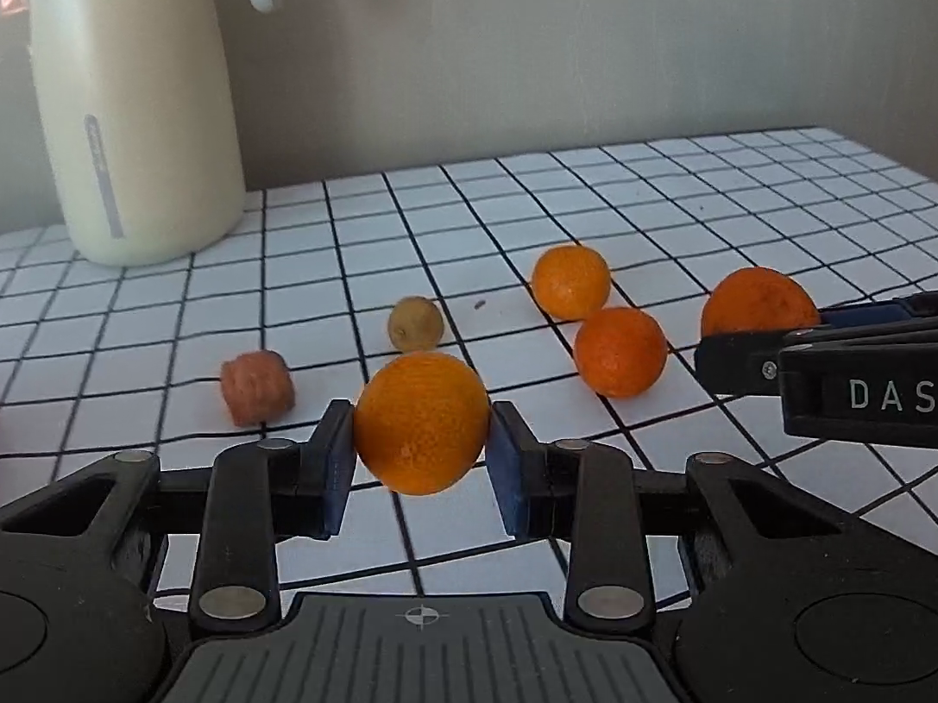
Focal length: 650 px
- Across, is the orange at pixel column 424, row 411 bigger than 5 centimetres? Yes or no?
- No.
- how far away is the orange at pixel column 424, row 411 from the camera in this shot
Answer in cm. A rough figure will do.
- Approximately 14 centimetres.
